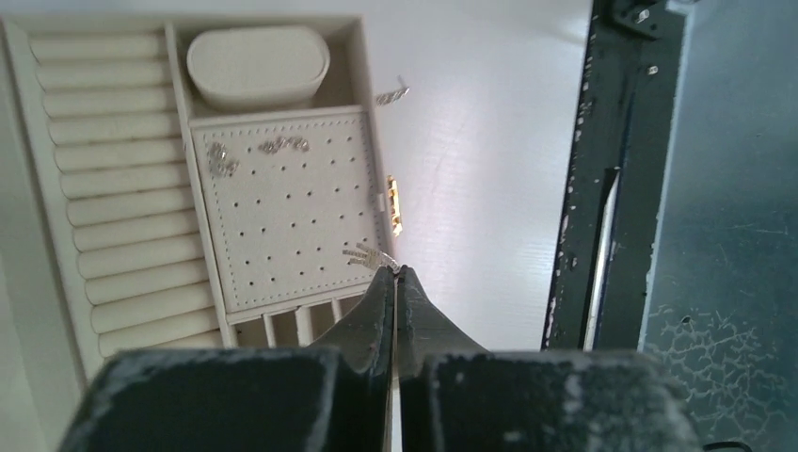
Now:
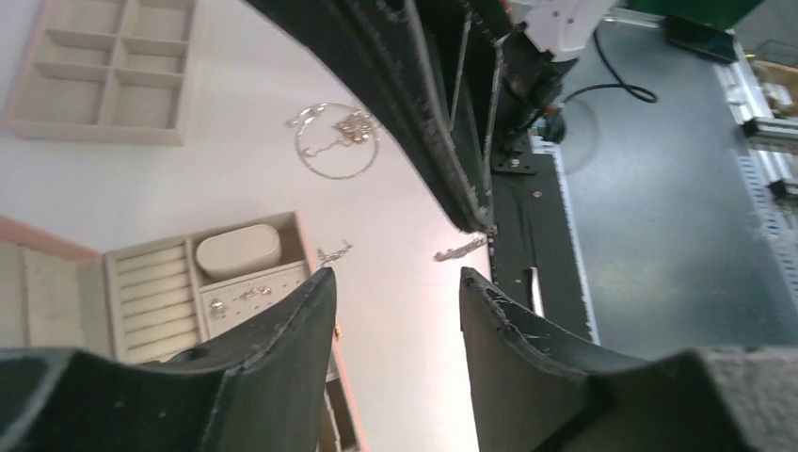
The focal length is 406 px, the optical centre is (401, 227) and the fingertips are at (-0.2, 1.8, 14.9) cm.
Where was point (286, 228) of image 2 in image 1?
[336, 41]
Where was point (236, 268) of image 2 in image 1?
[256, 99]
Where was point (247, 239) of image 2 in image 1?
[277, 51]
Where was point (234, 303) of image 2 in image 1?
[249, 156]
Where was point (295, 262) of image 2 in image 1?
[348, 106]
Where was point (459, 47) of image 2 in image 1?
out of view
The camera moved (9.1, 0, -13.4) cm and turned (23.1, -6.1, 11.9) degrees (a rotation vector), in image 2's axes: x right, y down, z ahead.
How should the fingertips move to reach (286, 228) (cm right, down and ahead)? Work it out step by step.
In image 1: (336, 41)
Lens distortion: small
Without the rotation = (336, 41) rotated by (-23.1, 6.1, -11.9) degrees = (366, 228)
Shift in x = 366 - 286 = 80 px
Pixels from centre = 366 - 401 = -35 px
Depth = (focal length * move right - pixels from centre * move ahead) / shift = (406 * 9.1 - (-35) * (-13.4)) / 80 = (3694.6 - 469) / 80 = 3225.6 / 80 = 40.3 cm
Right of the camera = (x - centre x) * depth / focal length = (286 - 401) * 40.3 / 406 = -11.4 cm
Down from the camera = (y - centre y) * depth / focal length = (228 - 227) * 40.3 / 406 = 0.1 cm
From the fingertips = (right, down, depth) - fingertips = (-11.4, 0.1, 40.3) - (-0.2, 1.8, 14.9) = (-11.2, -1.7, 25.4) cm
Would the fingertips close on that exact spot? no
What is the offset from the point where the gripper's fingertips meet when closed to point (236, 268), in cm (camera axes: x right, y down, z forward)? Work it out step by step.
In image 1: (256, 99)
Lens distortion: small
Without the rotation = (256, 99) rotated by (-23.1, 6.1, -11.9) degrees = (302, 293)
Shift in x = 302 - 236 = 66 px
Pixels from centre = 302 - 401 = -99 px
Depth = (focal length * move right - pixels from centre * move ahead) / shift = (406 * 9.1 - (-99) * (-13.4)) / 66 = (3694.6 - 1326.6) / 66 = 2368 / 66 = 35.9 cm
Right of the camera = (x - centre x) * depth / focal length = (236 - 401) * 35.9 / 406 = -14.6 cm
Down from the camera = (y - centre y) * depth / focal length = (268 - 227) * 35.9 / 406 = 3.6 cm
From the fingertips = (right, down, depth) - fingertips = (-14.6, 3.6, 35.9) - (-0.2, 1.8, 14.9) = (-14.4, 1.8, 21.0) cm
Would the fingertips close on that exact spot? no
